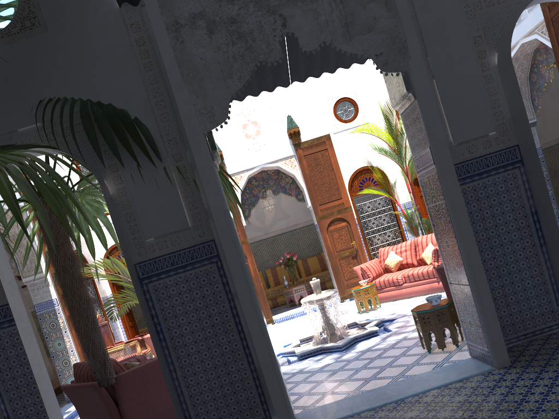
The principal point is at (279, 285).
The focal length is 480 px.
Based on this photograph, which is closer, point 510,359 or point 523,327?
point 510,359

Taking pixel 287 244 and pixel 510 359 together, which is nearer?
pixel 510 359

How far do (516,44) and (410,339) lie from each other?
11.5ft

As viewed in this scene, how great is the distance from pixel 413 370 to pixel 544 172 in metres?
3.83

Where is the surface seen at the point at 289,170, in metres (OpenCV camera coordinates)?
(0.15, -1.74, 7.27)

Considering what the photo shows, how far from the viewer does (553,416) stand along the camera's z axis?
184cm

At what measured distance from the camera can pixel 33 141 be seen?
2.63m

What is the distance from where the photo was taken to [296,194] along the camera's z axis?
7.58 meters

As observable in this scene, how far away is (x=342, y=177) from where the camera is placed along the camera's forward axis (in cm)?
725

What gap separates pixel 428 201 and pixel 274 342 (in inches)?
139

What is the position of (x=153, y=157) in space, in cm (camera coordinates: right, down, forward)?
(-70, -71, 265)

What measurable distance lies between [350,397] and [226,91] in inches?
70.1

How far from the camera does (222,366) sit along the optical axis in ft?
8.96

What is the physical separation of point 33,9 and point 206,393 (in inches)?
90.9

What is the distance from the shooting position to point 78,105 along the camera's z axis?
8.61 feet

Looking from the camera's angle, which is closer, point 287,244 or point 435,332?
point 435,332

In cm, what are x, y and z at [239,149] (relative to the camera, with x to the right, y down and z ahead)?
(-61, -205, 723)

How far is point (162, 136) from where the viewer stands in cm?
266

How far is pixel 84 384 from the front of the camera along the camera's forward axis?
3.35 meters

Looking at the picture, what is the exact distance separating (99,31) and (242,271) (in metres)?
1.55

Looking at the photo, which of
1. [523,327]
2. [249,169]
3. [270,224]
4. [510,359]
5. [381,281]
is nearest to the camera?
[510,359]

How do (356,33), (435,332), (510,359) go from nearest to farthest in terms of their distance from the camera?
(356,33)
(510,359)
(435,332)

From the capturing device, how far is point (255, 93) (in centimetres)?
334
